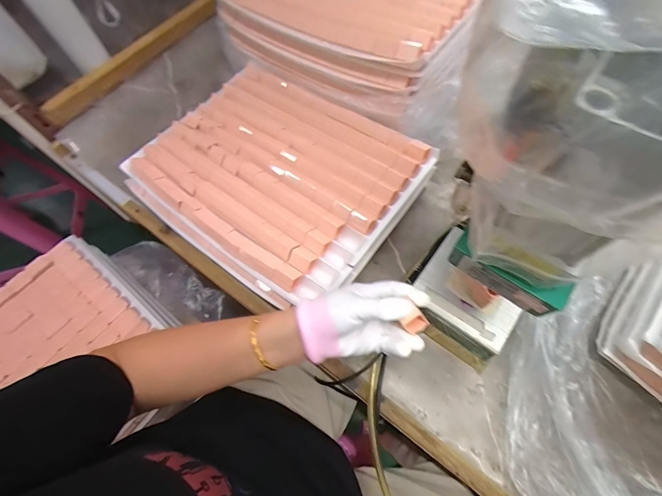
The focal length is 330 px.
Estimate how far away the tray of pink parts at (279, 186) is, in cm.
50.6
